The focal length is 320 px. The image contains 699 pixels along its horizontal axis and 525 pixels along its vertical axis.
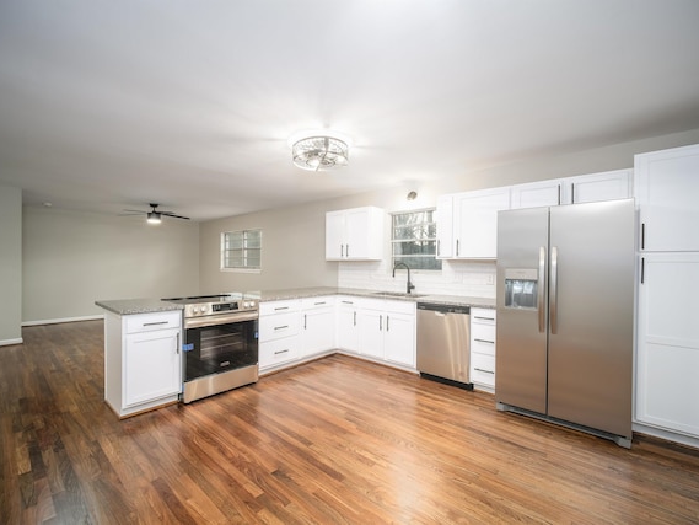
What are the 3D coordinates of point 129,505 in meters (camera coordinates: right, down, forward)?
(-1.20, 1.33, 1.76)

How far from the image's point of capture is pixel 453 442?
237 cm

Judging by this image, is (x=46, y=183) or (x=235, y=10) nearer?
(x=235, y=10)

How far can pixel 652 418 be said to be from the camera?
7.79ft

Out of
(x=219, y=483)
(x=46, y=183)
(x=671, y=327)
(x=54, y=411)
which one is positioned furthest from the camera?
(x=46, y=183)

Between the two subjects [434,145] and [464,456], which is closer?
[464,456]

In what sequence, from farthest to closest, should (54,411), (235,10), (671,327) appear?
(54,411) > (671,327) > (235,10)

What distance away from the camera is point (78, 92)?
86.2 inches

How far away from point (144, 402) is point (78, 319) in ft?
20.0

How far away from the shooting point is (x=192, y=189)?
5.05m

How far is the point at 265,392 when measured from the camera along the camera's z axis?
331 cm

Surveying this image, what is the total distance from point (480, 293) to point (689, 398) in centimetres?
189

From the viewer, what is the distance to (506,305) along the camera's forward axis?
2.87 meters

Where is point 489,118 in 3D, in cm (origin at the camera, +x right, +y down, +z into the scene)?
(112, -115, 249)

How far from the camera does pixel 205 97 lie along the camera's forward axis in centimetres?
225

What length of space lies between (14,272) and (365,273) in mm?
5603

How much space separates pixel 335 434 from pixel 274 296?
1.88 m

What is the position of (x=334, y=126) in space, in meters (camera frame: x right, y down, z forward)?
(-0.12, -1.15, 2.66)

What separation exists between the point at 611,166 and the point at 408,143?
1.96 metres

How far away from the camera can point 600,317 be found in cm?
243

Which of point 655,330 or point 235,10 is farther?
point 655,330

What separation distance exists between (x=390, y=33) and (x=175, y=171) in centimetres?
344

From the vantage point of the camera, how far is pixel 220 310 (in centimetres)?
328
